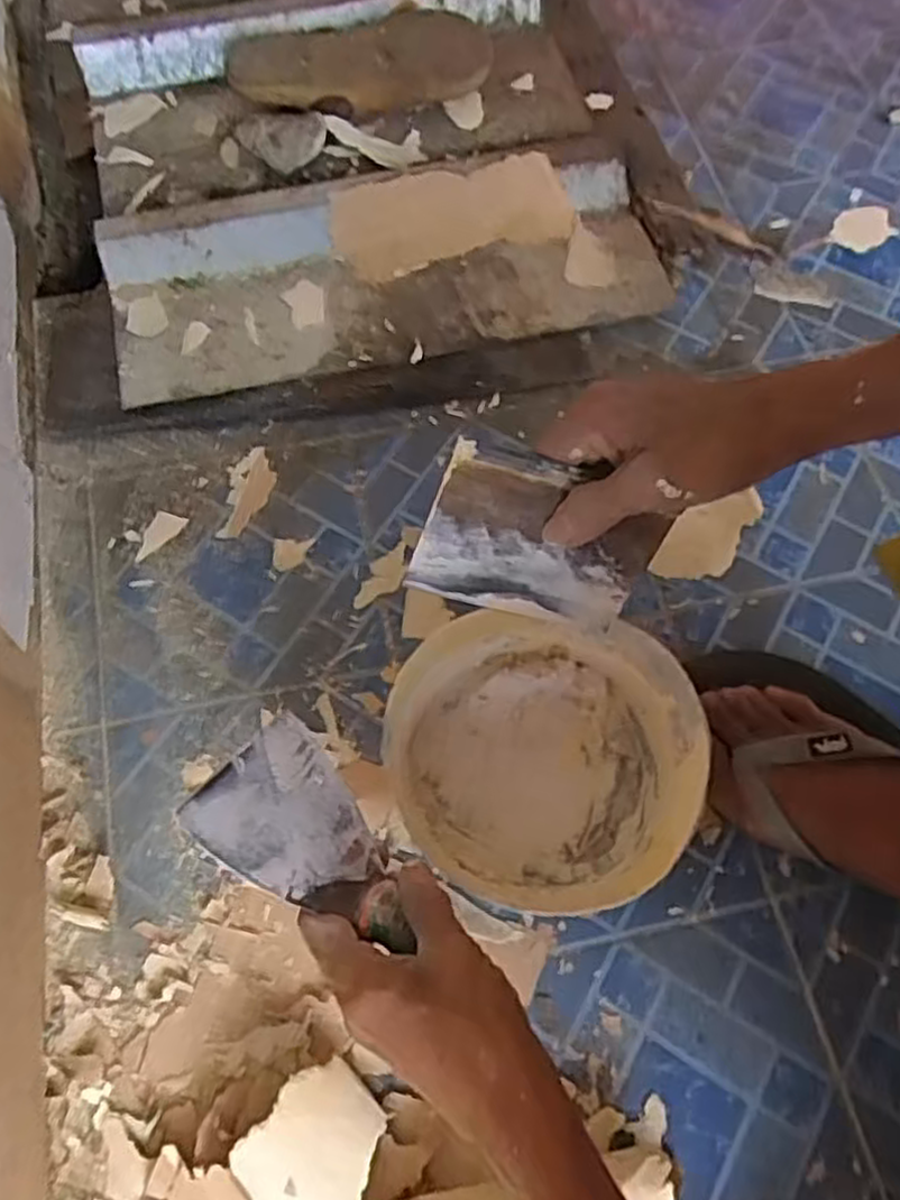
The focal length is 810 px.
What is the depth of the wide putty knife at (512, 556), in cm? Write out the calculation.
Opposite edges: (434, 497), (647, 568)
Actual size parallel to the image plane ≈ 11.3 cm
Apparent size = √((647 − 434)² + (568 − 497)²) = 225 px
Distance from the camera = focal length × actual size ÷ apparent size = 810 × 11.3 ÷ 225 = 40.7 cm
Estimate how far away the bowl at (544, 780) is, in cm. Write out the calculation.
Opposite edges: (380, 756), (710, 756)
Actual size parallel to the image plane ≈ 20.4 cm
Apparent size = 710 − 380 = 330 px
Distance from the camera = focal length × actual size ÷ apparent size = 810 × 20.4 ÷ 330 = 50.1 cm
